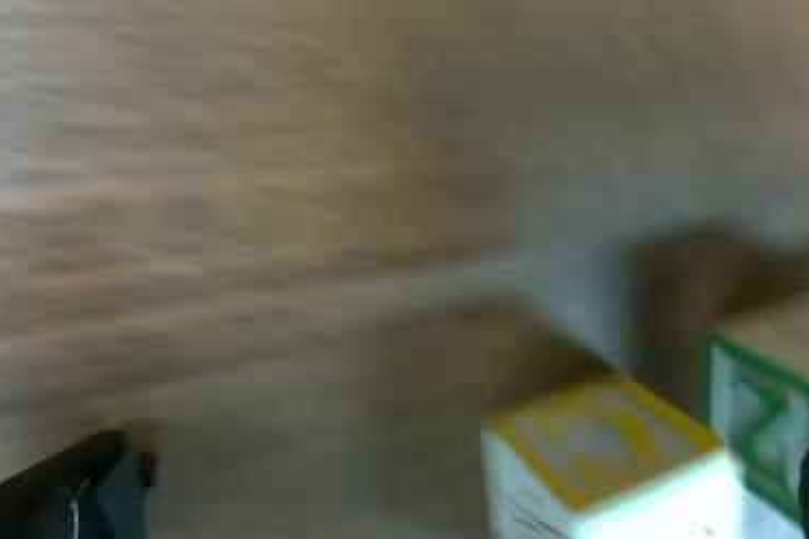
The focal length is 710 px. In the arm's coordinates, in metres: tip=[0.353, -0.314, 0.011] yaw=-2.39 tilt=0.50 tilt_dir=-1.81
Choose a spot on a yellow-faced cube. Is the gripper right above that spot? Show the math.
Yellow-faced cube: at (614, 485)
Where the gripper would land: (417, 398)
Gap right in the image ≈ 0.021 m
Gap up in the image ≈ -0.007 m
Image right, in the arm's axes = (cos(yaw), sin(yaw)) = (cos(-2.39), sin(-2.39)) = (-0.731, -0.683)
Image up, in the arm's axes = (-sin(yaw), cos(yaw)) = (0.683, -0.731)
Move = gap right * image right + gap up * image up = 0.021 * (-0.731, -0.683) + (-0.007) * (0.683, -0.731) = (-0.020, -0.009) m
Goal = tip + move = (0.353, -0.314) + (-0.020, -0.009) = (0.333, -0.323) m
Length of the move = sqrt((-0.020)^2 + (-0.009)^2) = 0.022 m
Lined up (within 0.02 m)? 0.022 >= 0.02, so no
